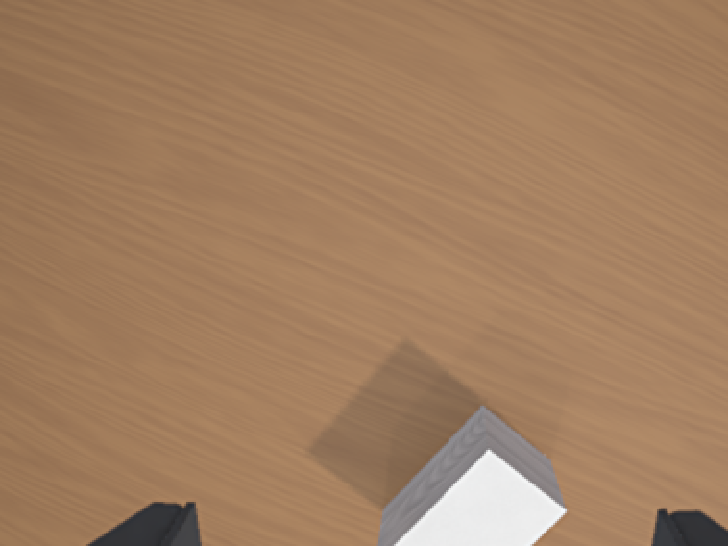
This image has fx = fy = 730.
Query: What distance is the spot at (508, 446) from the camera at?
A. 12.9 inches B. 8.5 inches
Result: B.
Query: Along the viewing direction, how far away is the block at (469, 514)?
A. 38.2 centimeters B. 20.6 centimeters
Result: B.
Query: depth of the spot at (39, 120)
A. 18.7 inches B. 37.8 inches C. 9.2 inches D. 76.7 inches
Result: C.
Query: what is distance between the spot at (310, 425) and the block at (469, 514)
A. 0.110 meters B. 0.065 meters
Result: B.
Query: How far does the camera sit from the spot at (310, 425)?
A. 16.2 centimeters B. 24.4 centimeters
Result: B.
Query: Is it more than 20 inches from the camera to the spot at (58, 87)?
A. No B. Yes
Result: A.
